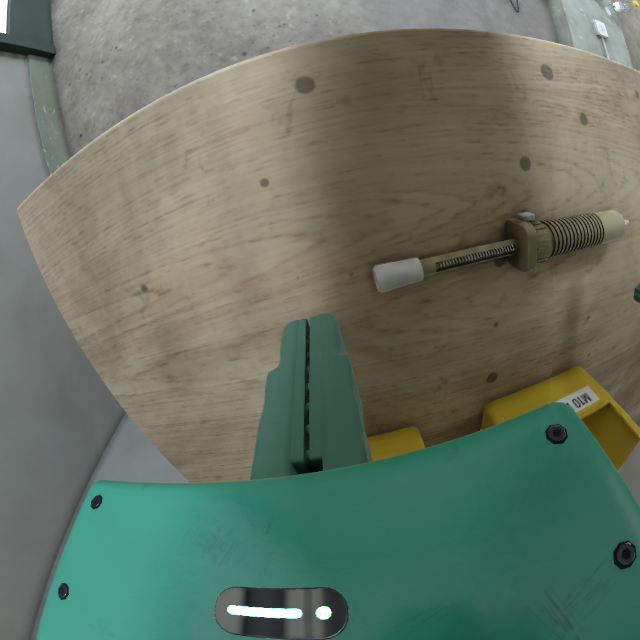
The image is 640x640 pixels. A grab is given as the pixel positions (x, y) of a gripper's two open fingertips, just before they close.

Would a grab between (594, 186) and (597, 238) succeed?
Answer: No

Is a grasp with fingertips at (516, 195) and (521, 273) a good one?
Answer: Yes

